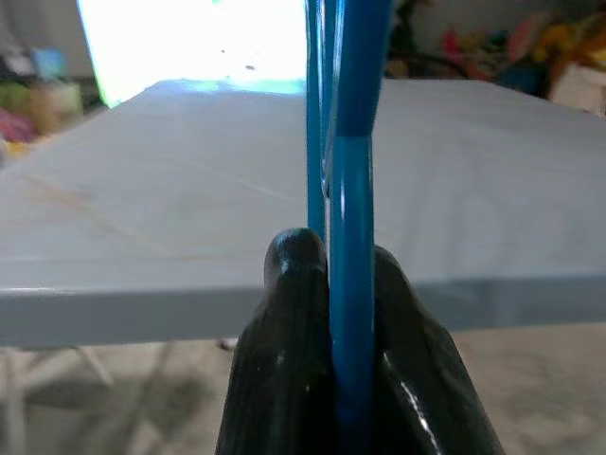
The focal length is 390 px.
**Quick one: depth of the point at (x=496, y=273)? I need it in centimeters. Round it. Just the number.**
22

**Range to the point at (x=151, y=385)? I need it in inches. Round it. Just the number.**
39

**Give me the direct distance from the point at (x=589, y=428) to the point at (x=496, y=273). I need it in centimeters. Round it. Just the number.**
99

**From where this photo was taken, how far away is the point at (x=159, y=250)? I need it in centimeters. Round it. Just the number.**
23

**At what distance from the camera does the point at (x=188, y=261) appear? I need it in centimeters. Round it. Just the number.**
22

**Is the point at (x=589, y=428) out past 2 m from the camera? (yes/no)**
No.

